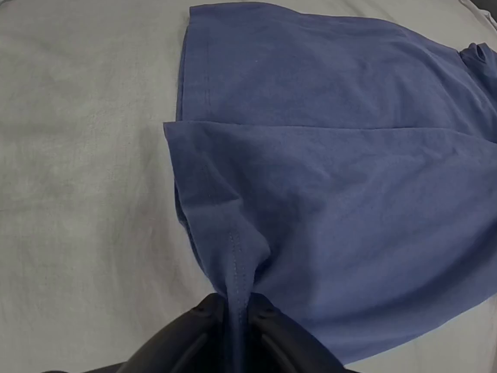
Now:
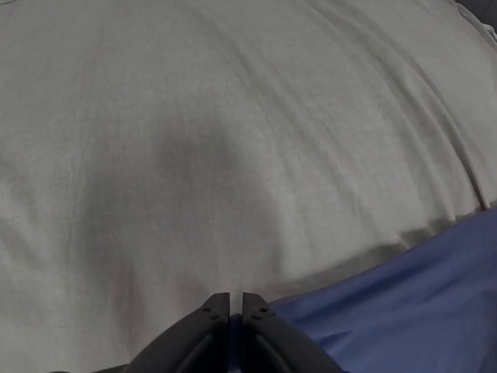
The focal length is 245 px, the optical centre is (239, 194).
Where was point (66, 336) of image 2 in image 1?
[92, 133]
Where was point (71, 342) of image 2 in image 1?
[95, 136]
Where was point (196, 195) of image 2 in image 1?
[207, 55]
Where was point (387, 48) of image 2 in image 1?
[365, 4]
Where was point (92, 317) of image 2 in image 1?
[119, 117]
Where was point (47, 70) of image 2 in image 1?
[102, 9]
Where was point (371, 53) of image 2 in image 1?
[348, 5]
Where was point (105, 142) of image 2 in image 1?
[148, 35]
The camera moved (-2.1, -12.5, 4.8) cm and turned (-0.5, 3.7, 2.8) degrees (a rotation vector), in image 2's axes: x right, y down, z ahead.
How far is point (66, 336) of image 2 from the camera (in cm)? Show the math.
In image 1: (92, 133)
Lens distortion: too large to triangulate
Depth by eye ≈ 10.5 cm
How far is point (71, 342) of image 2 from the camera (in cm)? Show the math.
In image 1: (95, 136)
Lens distortion: too large to triangulate
Depth by eye ≈ 10.4 cm
